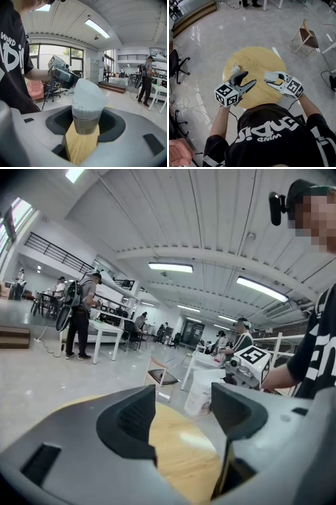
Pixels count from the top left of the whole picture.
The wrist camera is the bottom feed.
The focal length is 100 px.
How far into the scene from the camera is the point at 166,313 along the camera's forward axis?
5086mm

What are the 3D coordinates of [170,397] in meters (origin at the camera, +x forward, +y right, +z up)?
(1.579, 0.031, -1.064)

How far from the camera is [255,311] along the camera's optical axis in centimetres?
284.5

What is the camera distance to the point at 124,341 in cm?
373.0

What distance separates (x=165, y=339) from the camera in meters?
5.382

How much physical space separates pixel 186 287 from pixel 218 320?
7.936 feet

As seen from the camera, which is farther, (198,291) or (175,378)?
(198,291)

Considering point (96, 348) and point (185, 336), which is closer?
point (96, 348)

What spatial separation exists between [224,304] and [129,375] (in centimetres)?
408.8

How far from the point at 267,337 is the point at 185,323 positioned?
12.745 ft

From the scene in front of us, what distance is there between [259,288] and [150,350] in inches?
159.47

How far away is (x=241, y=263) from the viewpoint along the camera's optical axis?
128.5 cm

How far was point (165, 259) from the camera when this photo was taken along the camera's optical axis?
2.310 metres

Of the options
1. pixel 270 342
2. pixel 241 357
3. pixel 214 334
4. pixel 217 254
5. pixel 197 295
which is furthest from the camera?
pixel 214 334

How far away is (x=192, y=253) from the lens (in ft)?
5.346

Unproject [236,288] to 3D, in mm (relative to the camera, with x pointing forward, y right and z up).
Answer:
(2294, 1937, 1445)

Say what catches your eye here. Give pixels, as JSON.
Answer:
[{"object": "container", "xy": [198, 395]}]

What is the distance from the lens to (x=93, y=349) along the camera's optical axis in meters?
2.336
